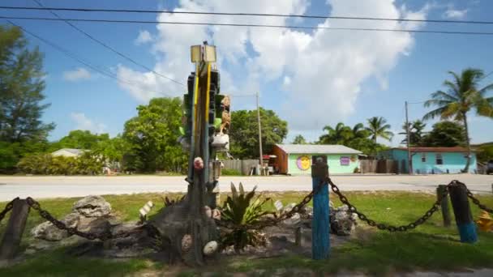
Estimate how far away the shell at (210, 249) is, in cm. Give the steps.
Edges: (203, 248), (218, 248)
Physical size ≈ 19.8 cm
Size in pixels = 218 - 203 = 15 px
Focal length ≈ 280 px
Distance = focal length * physical size / size in pixels = 280 * 19.8 / 15 = 369.6 cm
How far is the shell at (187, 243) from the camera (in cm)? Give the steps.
Edges: (187, 234), (186, 251)
Physical size ≈ 22.5 cm
Size in pixels = sqrt((187 - 186)^2 + (251 - 234)^2) = 17 px
Distance = focal length * physical size / size in pixels = 280 * 22.5 / 17 = 370.6 cm
